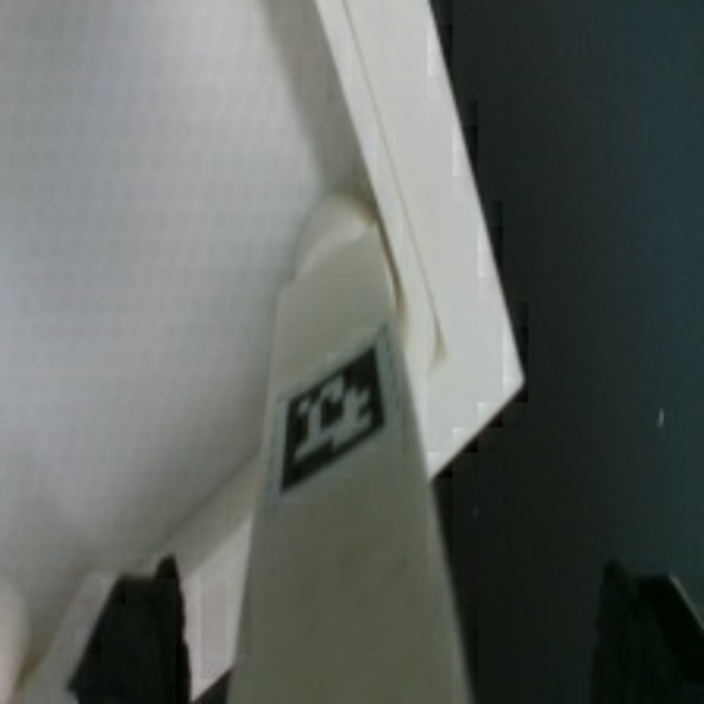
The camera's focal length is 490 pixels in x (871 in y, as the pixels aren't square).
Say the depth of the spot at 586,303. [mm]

200 mm

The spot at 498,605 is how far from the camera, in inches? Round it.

9 in

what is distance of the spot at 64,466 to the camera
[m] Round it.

0.19 m

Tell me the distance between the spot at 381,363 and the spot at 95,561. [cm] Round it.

15 cm

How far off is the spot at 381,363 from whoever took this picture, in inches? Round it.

4 in

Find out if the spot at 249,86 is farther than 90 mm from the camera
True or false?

true

